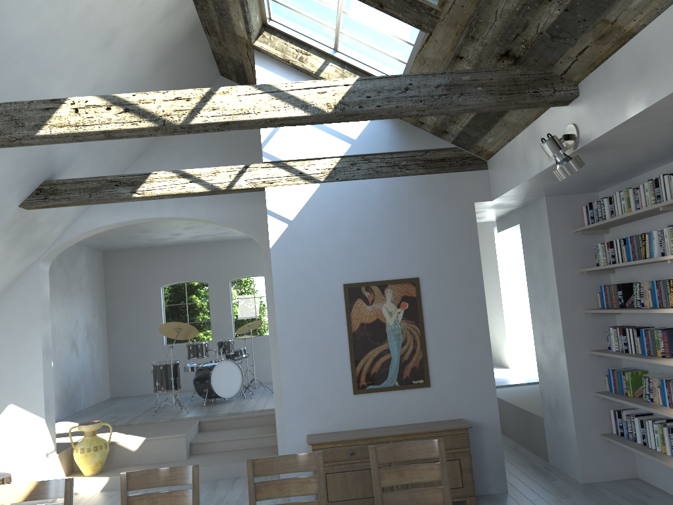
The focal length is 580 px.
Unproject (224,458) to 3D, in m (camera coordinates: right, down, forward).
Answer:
(-1.38, 2.53, 7.16)

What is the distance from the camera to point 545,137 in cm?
442

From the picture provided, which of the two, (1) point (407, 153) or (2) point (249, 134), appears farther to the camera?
(2) point (249, 134)

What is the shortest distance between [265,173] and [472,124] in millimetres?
2004

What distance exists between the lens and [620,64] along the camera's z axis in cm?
334

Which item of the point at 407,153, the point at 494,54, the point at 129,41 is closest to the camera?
the point at 494,54

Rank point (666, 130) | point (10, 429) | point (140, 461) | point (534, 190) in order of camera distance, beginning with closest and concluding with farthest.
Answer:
1. point (666, 130)
2. point (534, 190)
3. point (10, 429)
4. point (140, 461)

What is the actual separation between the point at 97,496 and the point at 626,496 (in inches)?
216

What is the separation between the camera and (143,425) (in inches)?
325

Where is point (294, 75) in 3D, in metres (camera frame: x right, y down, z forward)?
(-0.42, -1.76, 5.79)

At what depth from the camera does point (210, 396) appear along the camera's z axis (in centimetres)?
953

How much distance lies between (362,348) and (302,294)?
0.76 metres

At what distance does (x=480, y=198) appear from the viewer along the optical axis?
5753 mm

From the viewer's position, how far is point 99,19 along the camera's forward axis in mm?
4507

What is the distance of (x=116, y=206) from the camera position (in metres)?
6.85

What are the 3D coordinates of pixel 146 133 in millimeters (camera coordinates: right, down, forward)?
(-1234, -774, 3780)

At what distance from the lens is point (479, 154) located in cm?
573

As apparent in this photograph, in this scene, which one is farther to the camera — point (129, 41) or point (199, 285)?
point (199, 285)

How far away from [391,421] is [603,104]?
3352 mm

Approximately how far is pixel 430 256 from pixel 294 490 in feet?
9.27

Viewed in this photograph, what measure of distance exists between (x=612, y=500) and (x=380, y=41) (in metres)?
4.46

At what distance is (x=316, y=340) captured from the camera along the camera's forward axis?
554 centimetres
